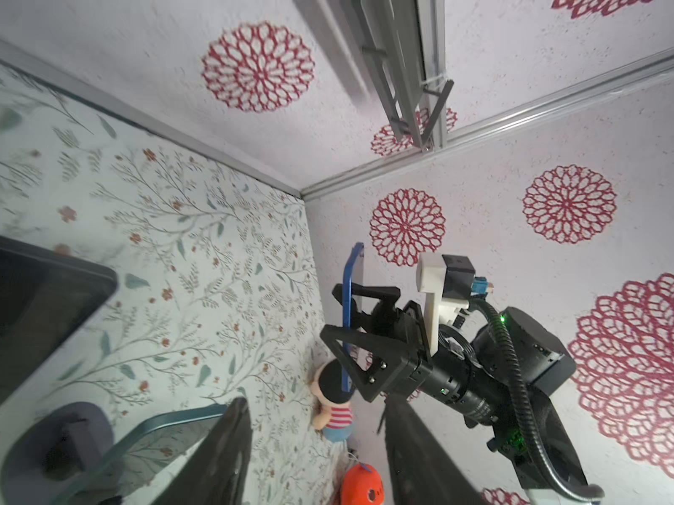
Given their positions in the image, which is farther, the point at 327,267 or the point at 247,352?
the point at 327,267

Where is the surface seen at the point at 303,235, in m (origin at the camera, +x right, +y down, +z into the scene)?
(-0.102, -0.045, 0.817)

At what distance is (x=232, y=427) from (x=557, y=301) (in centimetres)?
82.8

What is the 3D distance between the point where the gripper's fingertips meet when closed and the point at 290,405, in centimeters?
56.2

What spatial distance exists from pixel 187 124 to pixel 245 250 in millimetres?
237

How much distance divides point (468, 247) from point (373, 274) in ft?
0.865

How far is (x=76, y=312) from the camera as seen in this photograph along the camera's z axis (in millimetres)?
160

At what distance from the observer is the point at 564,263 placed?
27.34 inches

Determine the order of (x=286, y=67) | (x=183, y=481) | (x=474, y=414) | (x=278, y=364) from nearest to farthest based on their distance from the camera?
1. (x=183, y=481)
2. (x=474, y=414)
3. (x=286, y=67)
4. (x=278, y=364)

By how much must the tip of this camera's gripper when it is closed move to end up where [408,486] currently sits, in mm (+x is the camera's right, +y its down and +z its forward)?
(25, 9, -16)

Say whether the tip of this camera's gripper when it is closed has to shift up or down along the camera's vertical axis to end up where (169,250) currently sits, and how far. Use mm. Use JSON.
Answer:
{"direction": "up", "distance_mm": 53}

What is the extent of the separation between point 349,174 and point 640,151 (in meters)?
0.657

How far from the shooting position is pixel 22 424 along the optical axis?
0.232 meters

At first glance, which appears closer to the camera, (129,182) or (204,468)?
(204,468)

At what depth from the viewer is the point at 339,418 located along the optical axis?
65.9cm

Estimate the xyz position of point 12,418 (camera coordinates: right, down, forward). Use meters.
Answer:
(-0.278, 0.134, 0.227)

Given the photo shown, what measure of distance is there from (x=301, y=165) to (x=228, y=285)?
38.6cm

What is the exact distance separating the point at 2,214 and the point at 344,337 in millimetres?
339

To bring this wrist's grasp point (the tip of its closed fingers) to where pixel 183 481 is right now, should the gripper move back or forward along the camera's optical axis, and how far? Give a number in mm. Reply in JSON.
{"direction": "back", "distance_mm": 32}

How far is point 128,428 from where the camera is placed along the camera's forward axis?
12.15 inches

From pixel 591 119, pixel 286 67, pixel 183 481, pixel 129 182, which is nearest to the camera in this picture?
pixel 183 481

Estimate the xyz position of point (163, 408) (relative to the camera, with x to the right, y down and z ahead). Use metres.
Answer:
(-0.221, 0.185, 0.349)

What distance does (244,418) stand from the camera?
0.087 meters

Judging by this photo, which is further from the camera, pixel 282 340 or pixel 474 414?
pixel 282 340

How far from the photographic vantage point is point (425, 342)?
284mm

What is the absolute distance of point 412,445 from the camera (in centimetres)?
7.8

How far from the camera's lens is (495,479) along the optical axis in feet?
0.208
